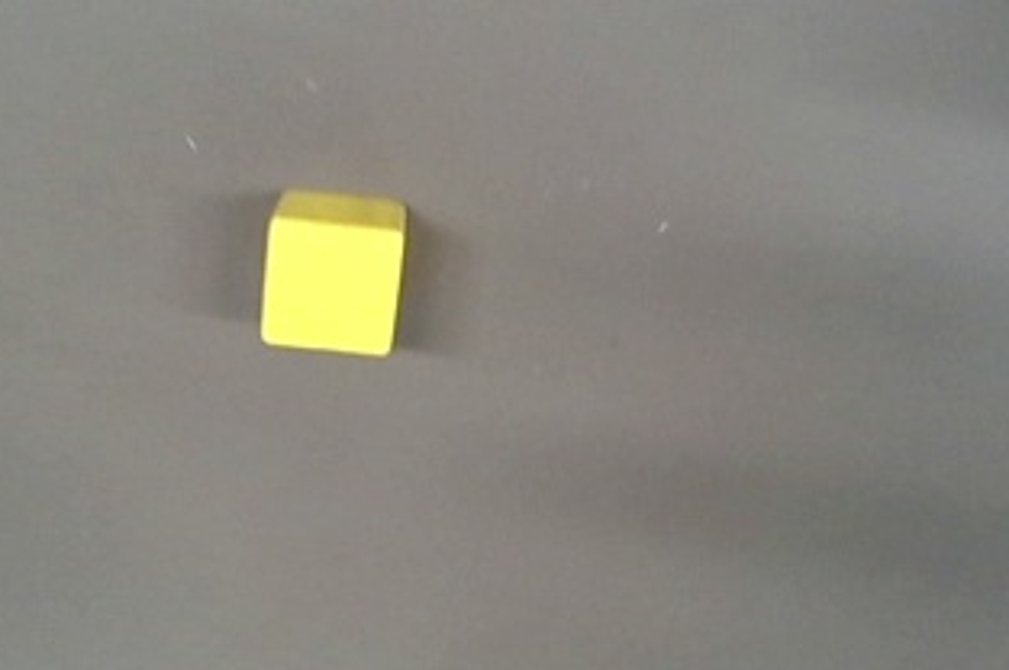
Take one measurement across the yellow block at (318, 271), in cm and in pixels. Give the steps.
Physical size ≈ 5.0 cm
Edges: (265, 266), (400, 279)
Size in the image = √((400 − 265)² + (279 − 266)²) = 136 px
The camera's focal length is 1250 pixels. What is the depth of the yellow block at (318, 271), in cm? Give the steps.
Depth = focal length × physical size / size in the image = 1250 × 5.0 / 136 = 46.0 cm
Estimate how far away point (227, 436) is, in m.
0.541
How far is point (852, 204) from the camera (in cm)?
49.8
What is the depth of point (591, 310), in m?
0.517
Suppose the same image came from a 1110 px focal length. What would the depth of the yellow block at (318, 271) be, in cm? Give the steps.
Depth = focal length × physical size / size in the image = 1110 × 5.0 / 136 = 40.8 cm
